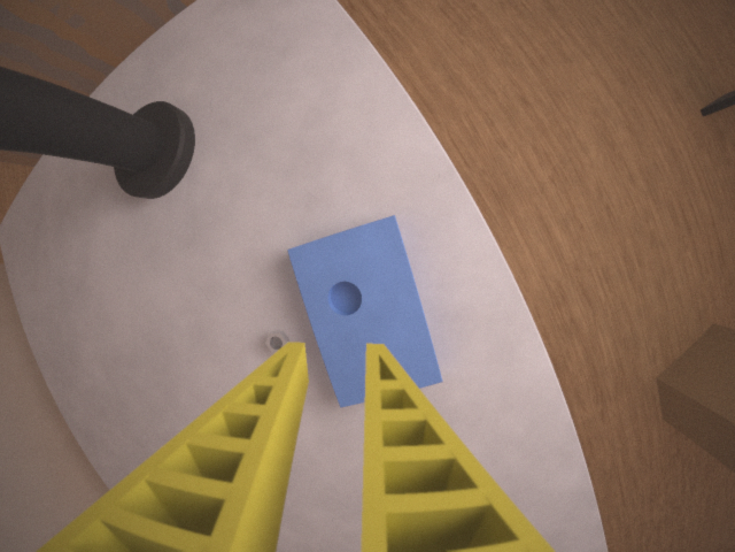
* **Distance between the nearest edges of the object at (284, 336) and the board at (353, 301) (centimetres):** 3
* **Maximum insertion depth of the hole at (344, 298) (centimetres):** 1
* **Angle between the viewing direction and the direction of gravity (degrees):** 7
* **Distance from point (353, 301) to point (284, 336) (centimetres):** 6
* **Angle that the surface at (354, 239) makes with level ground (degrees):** 0
